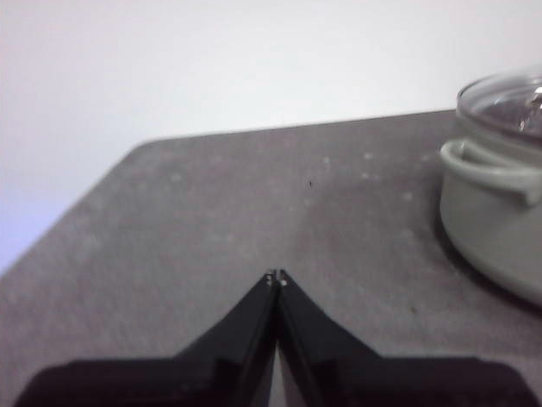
* **farther object (the point at [26, 203] | the steamer at [494, 221]):** the point at [26, 203]
* **larger camera distance the point at [20, 100] or the point at [382, 190]:** the point at [20, 100]
* **depth reading for the point at [309, 38]:** 715 millimeters
* **the steamer at [494, 221] to the point at [26, 203] dist:** 897 millimeters
* **closer one (the point at [215, 250], the point at [334, 19]):** the point at [215, 250]
* **distance from camera to the point at [412, 292]:** 329 millimeters
* **the point at [334, 19] to the point at [412, 292] dist:** 547 millimeters
